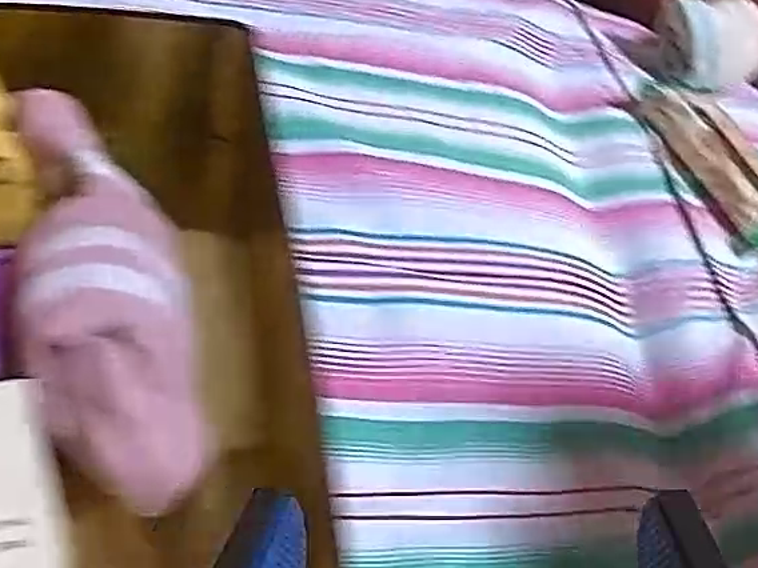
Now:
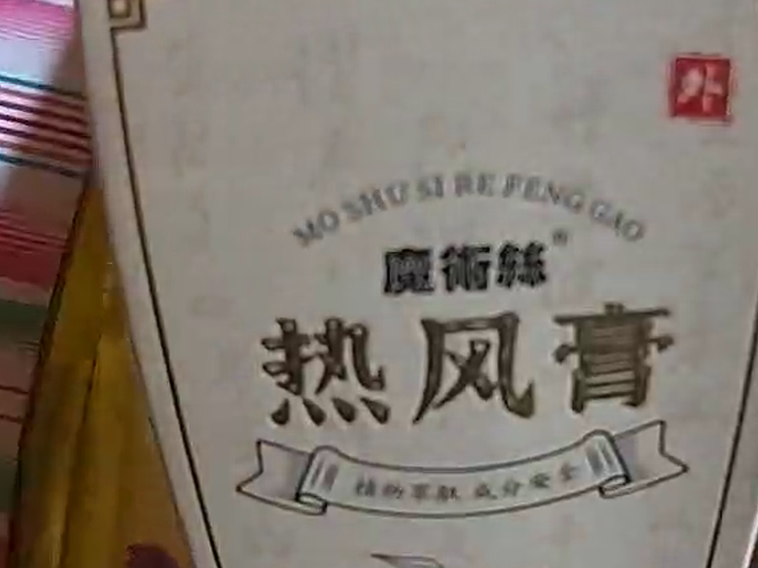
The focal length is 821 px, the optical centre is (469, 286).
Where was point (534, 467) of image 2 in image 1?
out of view
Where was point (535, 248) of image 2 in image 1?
out of view
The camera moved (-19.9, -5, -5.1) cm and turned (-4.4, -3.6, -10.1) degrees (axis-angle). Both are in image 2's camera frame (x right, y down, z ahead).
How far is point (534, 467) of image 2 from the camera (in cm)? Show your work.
In image 1: out of view, so can't triangulate
Estimated depth ≈ 7.0 cm
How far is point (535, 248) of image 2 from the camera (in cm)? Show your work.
In image 1: out of view, so can't triangulate
Estimated depth ≈ 6.1 cm
